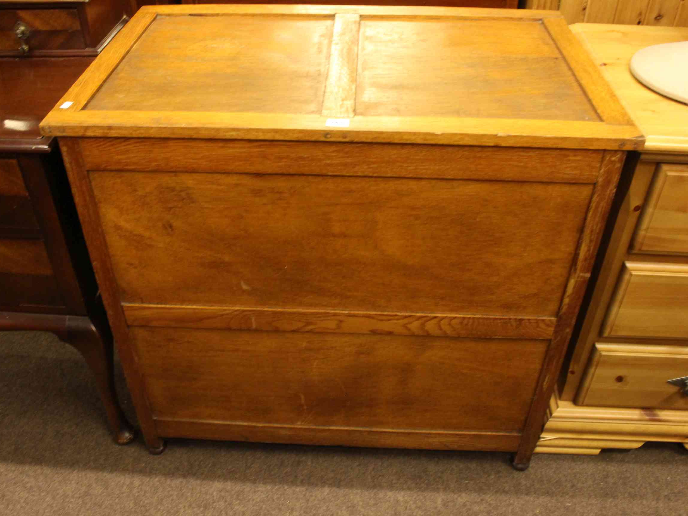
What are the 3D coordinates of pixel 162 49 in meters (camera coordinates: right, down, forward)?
(-0.32, -0.36, 1.09)

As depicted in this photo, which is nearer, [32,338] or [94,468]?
[94,468]

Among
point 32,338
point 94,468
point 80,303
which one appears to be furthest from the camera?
point 32,338

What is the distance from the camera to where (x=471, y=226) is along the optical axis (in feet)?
3.18

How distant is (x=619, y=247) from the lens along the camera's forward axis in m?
1.06

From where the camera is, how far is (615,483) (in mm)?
1319

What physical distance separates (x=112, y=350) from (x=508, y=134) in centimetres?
84

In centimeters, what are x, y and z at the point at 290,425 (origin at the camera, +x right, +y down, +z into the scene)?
(-11, 34, 128)

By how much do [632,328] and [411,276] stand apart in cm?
44

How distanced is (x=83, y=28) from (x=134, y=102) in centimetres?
38

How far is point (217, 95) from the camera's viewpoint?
0.96 m

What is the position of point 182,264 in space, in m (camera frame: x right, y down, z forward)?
(-0.27, 0.01, 1.03)

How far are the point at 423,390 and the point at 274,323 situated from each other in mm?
319

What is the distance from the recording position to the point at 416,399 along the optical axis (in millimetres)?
1218

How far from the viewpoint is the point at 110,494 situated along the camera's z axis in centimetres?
127

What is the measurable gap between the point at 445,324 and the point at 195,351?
46 centimetres

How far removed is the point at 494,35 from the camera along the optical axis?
1.14 m

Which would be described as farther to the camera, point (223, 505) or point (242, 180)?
point (223, 505)

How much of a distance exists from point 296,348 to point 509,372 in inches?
15.5

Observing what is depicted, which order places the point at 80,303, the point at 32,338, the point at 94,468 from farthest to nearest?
the point at 32,338, the point at 94,468, the point at 80,303

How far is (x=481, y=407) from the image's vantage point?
1224 millimetres

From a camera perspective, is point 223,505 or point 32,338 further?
point 32,338

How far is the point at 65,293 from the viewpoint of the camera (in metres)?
1.10
